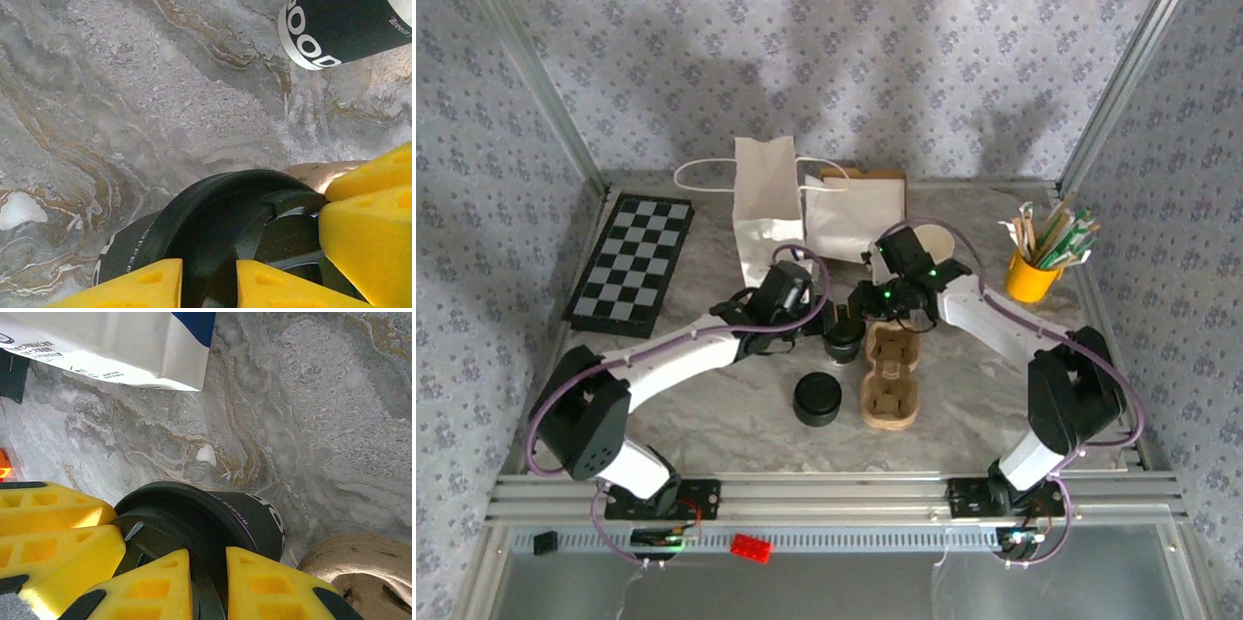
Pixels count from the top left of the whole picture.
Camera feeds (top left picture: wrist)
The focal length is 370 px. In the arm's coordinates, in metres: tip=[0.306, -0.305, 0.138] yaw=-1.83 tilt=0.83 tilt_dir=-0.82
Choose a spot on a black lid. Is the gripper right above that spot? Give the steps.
Black lid: pixel (221, 218)
Where the gripper would land: (207, 282)
Error right in the picture ≈ 0.006 m
Error up in the picture ≈ 0.016 m
Picture right, in the arm's axes = (cos(yaw), sin(yaw)) = (cos(-1.83), sin(-1.83)) = (-0.256, -0.967)
Picture up, in the arm's axes = (-sin(yaw), cos(yaw)) = (0.967, -0.256)
Move = error right · picture right + error up · picture up = 0.006 · (-0.256, -0.967) + 0.016 · (0.967, -0.256) = (0.014, -0.010) m
New position = tip + move = (0.306, -0.305) + (0.014, -0.010) = (0.320, -0.315) m
Distance to move = √(0.014² + (-0.010)²) = 0.017 m
Lined up (within 0.02 m)? 0.017 < 0.02, so yes
